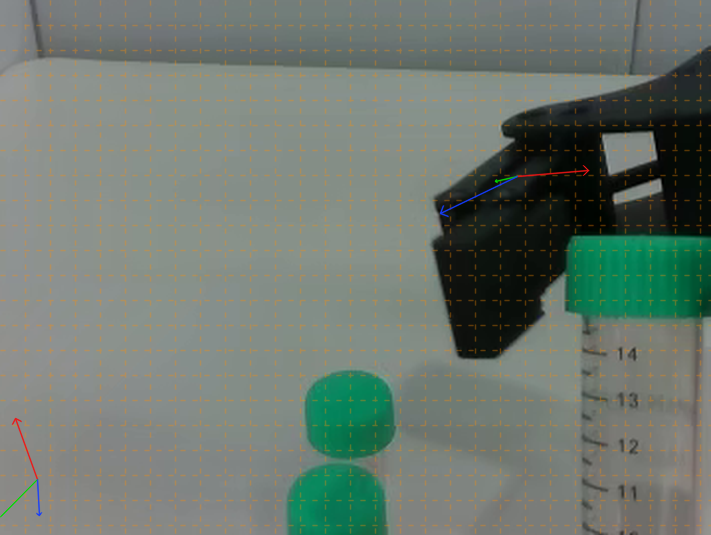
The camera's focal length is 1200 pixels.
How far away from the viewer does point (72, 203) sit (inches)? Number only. 23.6
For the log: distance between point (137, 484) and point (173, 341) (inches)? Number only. 3.4
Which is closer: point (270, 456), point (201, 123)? point (270, 456)
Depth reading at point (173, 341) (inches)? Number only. 19.7
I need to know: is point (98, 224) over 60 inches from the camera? no
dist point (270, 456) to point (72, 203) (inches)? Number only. 8.6
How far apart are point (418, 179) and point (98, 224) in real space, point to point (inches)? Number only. 6.5
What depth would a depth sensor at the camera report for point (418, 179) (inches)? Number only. 24.6
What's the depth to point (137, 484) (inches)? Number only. 16.8
